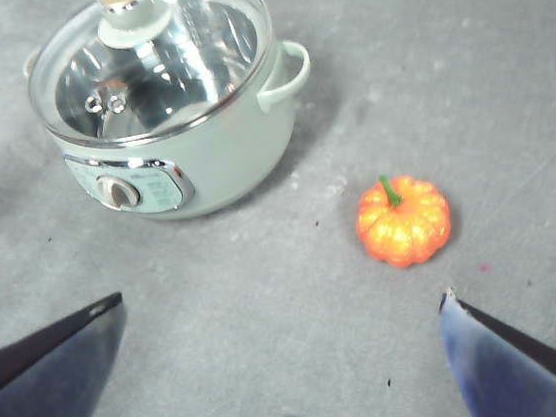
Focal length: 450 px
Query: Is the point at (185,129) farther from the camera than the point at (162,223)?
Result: no
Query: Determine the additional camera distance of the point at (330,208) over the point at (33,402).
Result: Depth difference is 37.5 cm.
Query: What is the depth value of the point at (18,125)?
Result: It's 62.3 cm away.
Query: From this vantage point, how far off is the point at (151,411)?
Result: Maybe 38.3 cm.
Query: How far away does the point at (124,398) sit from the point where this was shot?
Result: Its depth is about 39.3 cm.
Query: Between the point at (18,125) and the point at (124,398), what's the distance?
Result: About 42.3 cm apart.
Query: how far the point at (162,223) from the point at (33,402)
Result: Looks like 41.0 cm.
